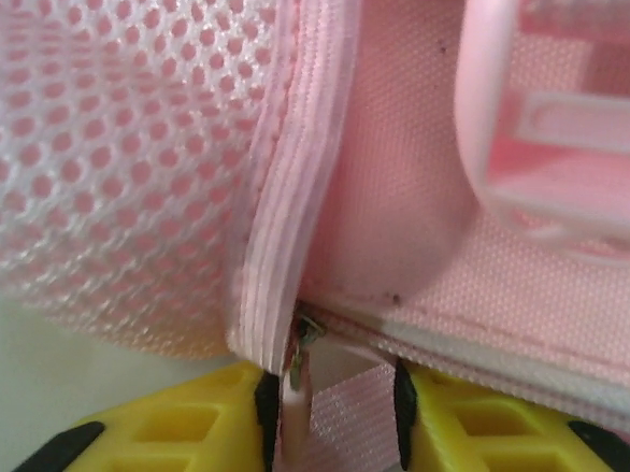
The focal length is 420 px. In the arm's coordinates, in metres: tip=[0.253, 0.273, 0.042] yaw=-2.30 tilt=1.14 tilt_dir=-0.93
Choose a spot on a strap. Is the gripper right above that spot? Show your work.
Strap: at (341, 417)
Going straight down, the gripper lands at: (338, 378)
Error right in the image ~ 0.015 m
Error up in the image ~ -0.002 m
Image right, in the arm's axes = (cos(yaw), sin(yaw)) = (cos(-2.30), sin(-2.30)) = (-0.666, -0.746)
Image up, in the arm's axes = (-sin(yaw), cos(yaw)) = (0.746, -0.666)
Move = error right * image right + error up * image up = 0.015 * (-0.666, -0.746) + (-0.002) * (0.746, -0.666) = (-0.011, -0.010) m
Target = tip + move = (0.253, 0.273) + (-0.011, -0.010) = (0.242, 0.263) m
Length of the move = sqrt((-0.011)**2 + (-0.010)**2) = 0.015 m
Lined up (within 0.02 m)? 0.015 < 0.02, so yes
